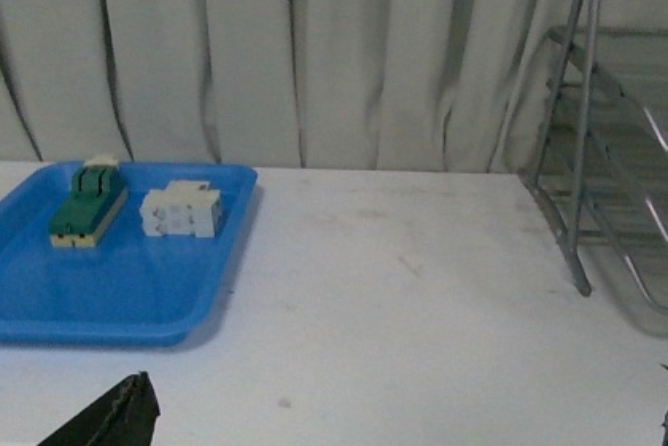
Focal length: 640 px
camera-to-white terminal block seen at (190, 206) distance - 643 mm
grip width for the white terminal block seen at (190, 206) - 82 mm
